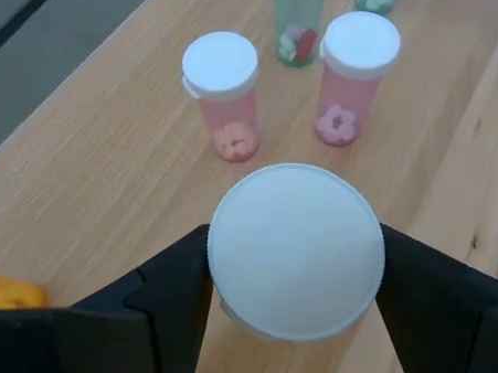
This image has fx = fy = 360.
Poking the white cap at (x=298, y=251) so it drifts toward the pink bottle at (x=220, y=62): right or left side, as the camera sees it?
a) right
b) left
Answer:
a)
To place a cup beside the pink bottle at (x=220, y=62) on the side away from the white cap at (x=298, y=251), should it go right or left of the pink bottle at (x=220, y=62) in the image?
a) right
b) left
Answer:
b)
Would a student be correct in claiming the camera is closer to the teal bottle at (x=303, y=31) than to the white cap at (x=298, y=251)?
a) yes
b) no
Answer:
b)
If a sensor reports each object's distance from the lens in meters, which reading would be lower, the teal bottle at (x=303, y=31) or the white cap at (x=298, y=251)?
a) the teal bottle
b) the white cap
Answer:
b)
